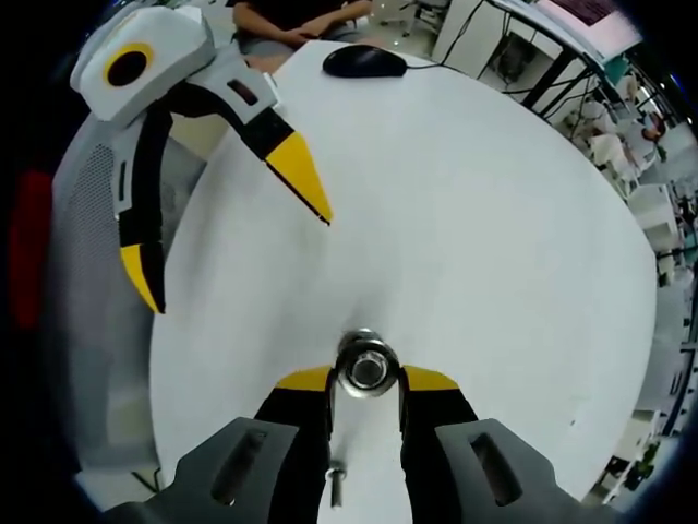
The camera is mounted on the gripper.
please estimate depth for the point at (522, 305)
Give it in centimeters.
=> Roughly 19.1 cm.
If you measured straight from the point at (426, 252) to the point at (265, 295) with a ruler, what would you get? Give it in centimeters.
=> My estimate is 14.1 cm.
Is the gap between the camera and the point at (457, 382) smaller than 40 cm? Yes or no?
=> yes
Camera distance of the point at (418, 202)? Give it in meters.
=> The depth is 0.199 m.
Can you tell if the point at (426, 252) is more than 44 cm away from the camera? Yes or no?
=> no
